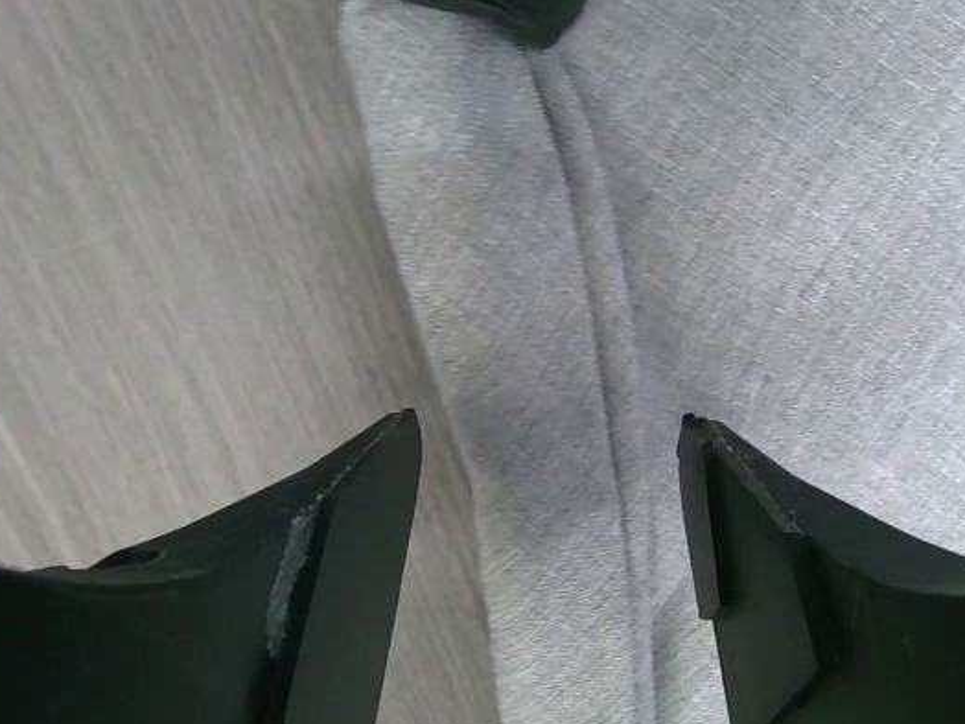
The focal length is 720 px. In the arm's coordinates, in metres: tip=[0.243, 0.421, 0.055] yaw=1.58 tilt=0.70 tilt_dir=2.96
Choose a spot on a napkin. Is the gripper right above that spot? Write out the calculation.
Napkin: pixel (857, 186)
Where the gripper would land: (535, 406)
Gap right in the picture ≈ 0.083 m
Gap up in the picture ≈ 0.053 m
Picture right, in the arm's axes = (cos(yaw), sin(yaw)) = (cos(1.58), sin(1.58)) = (-0.009, 1.000)
Picture up, in the arm's axes = (-sin(yaw), cos(yaw)) = (-1.000, -0.009)
Move = gap right * picture right + gap up * picture up = 0.083 * (-0.009, 1.000) + 0.053 * (-1.000, -0.009) = (-0.054, 0.083) m
New position = tip + move = (0.243, 0.421) + (-0.054, 0.083) = (0.189, 0.504) m
Distance to move = sqrt((-0.054)^2 + 0.083^2) = 0.099 m
Lined up (within 0.02 m)? 0.099 >= 0.02, so no
